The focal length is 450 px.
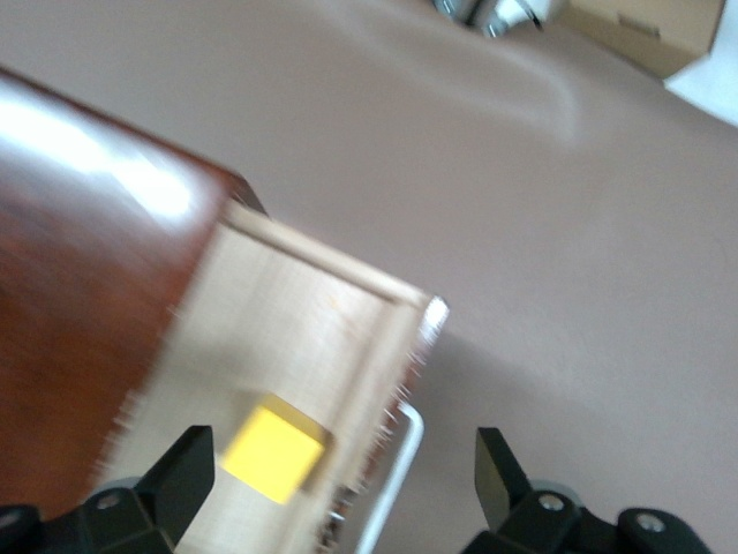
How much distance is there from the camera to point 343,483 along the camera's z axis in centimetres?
30.5

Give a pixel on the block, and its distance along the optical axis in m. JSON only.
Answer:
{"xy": [272, 453], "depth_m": 0.304}

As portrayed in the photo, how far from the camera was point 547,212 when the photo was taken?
0.511 m

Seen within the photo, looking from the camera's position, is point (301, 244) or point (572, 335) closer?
point (301, 244)

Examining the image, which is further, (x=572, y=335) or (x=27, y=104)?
(x=572, y=335)

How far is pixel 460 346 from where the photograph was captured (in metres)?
0.492

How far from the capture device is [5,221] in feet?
0.810

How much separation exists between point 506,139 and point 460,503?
409 millimetres

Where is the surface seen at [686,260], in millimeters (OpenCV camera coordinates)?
(374, -26, 528)

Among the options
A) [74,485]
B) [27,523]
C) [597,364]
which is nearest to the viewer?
[27,523]

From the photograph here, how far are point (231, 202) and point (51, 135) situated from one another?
105 mm

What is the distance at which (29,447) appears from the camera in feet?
0.797

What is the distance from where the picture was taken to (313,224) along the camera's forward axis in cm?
48.0

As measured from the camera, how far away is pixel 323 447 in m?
0.337

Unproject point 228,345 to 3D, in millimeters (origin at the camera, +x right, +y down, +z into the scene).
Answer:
(-112, 49, 346)

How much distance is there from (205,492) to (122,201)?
7.09 inches

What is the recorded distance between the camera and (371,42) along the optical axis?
49.6cm

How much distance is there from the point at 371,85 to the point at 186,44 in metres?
0.202
